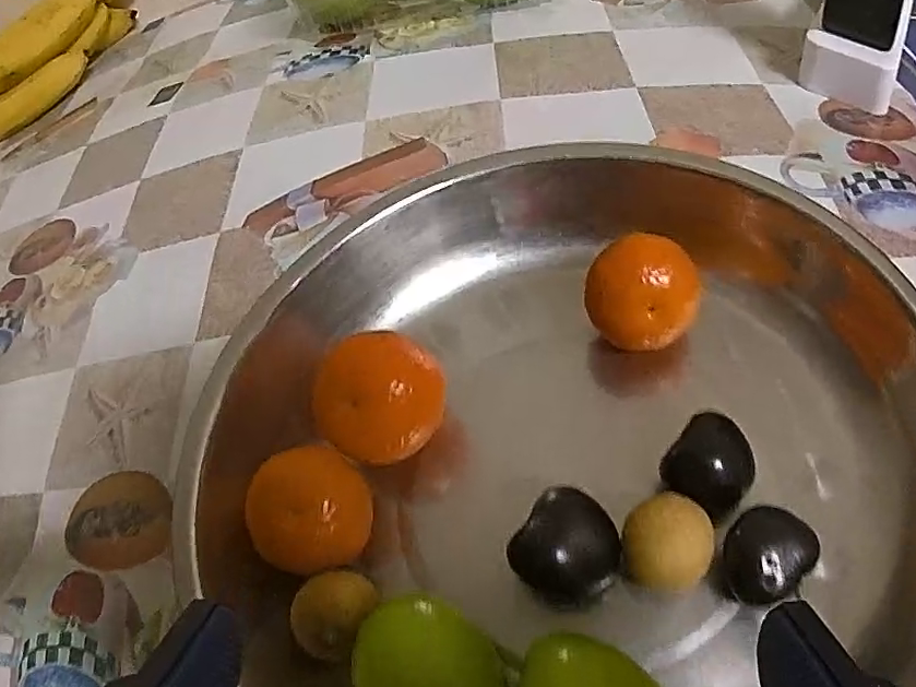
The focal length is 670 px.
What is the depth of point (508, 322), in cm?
23.0
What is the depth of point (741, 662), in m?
0.17
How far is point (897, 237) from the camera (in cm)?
22.8
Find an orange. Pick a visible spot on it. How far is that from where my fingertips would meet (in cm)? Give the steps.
Where the fingertips would meet: at (500, 606), depth ≈ 12.9 cm
Orange: at (307, 507), depth ≈ 17.7 cm
Ahead = object depth - fingertip depth = 17.7 - 12.9 = 4.8 cm
Right of the fingertips ≈ -5.2 cm
Down from the fingertips ≈ -1.3 cm
Total distance = sqrt(ahead^2 + right^2 + down^2) = sqrt(4.8^2 + (-5.2)^2 + (-1.3)^2) = 7.2 cm
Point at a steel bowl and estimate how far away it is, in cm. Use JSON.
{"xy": [853, 398], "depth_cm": 19.3}
